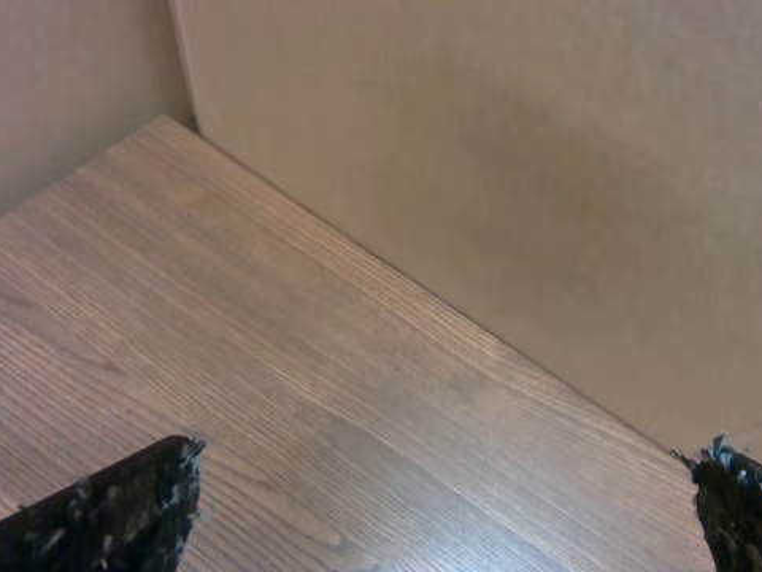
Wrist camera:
Relative to my fingers, the plain brown board at (653, 175) is on my right.
The approach depth from the fingertips to the plain brown board at (653, 175) is about 27.4cm.
